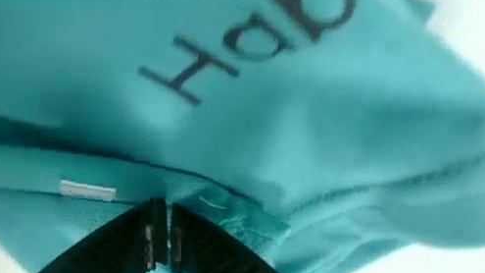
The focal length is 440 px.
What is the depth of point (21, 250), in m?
0.16
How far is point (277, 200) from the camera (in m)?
0.14
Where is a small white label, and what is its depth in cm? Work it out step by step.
Position in the image: (87, 191)
Edges: (58, 187), (115, 196)
Size in pixels = sqrt((115 - 58)^2 + (196 - 187)^2) = 58 px
True size ≈ 1.8 cm
Depth = focal length * true size / size in pixels = 440 * 1.8 / 58 = 13.7 cm
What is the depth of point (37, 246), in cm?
15.8
